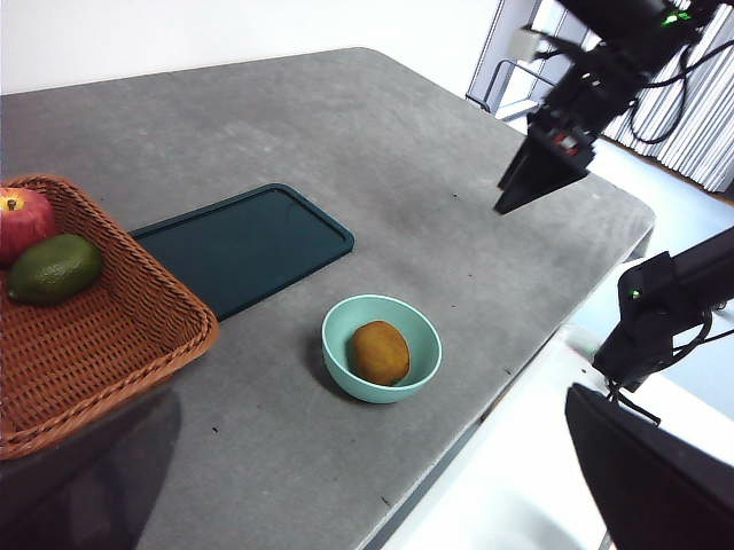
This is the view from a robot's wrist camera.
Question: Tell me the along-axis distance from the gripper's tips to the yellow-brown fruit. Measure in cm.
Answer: 34.5

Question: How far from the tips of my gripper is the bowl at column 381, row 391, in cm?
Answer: 35.8

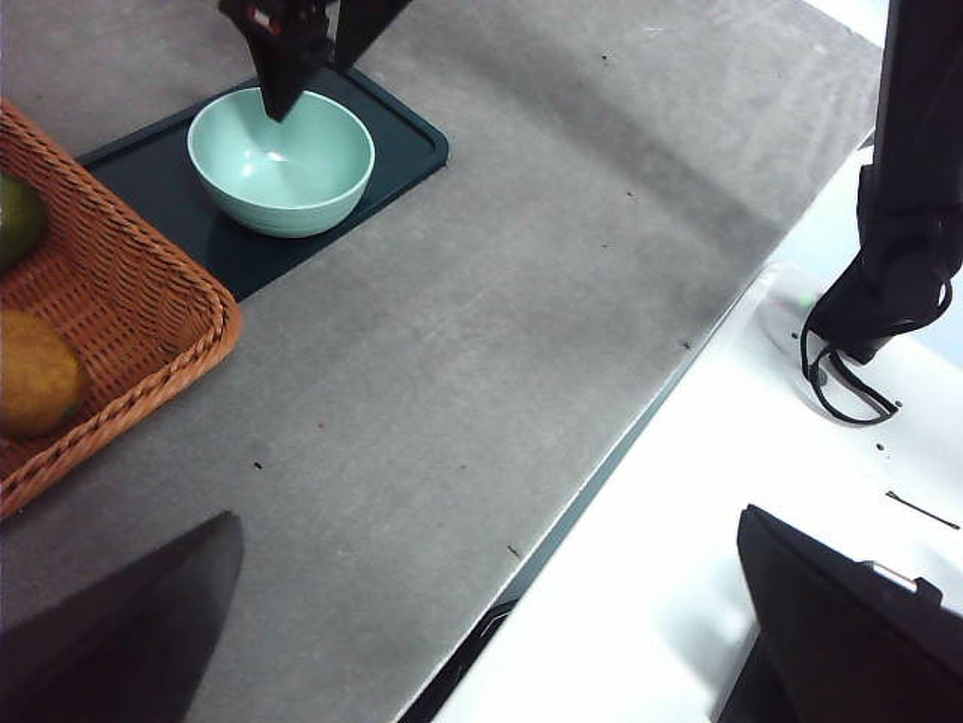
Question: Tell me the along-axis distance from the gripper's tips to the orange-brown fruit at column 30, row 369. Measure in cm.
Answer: 21.7

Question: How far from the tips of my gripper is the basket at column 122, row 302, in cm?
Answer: 37.8

